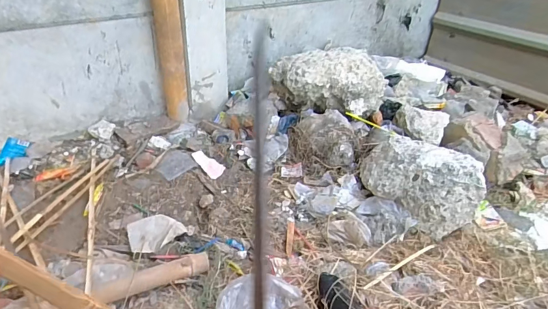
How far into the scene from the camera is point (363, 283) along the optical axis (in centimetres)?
91.1

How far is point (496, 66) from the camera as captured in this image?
1.826 m

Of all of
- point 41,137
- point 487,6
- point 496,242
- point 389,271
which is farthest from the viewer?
point 487,6

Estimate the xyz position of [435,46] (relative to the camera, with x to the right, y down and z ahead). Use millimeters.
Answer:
(887, -593, 2023)

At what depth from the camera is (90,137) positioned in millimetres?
1346

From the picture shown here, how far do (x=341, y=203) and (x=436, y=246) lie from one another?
0.291 metres

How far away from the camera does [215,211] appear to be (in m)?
1.104

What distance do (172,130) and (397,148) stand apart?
2.712ft

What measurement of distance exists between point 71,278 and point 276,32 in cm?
119.1

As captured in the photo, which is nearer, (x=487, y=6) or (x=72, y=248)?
(x=72, y=248)

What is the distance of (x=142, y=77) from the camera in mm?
1403

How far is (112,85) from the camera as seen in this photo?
135.1 cm

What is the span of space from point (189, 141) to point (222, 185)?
0.270m

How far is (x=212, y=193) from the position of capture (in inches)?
46.33

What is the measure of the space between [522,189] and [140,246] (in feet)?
3.881

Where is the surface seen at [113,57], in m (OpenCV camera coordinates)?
(-0.567, -0.344, 1.299)

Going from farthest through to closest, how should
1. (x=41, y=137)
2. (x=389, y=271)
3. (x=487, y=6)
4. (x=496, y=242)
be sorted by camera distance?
(x=487, y=6)
(x=41, y=137)
(x=496, y=242)
(x=389, y=271)

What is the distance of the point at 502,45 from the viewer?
1.773 meters

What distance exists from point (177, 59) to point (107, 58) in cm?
23.9

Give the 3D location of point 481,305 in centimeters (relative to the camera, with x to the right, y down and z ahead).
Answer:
(48.2, 35.0, 85.3)

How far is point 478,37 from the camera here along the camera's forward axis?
184.4cm

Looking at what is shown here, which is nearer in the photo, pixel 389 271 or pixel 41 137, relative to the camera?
pixel 389 271

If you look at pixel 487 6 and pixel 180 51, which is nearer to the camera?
pixel 180 51
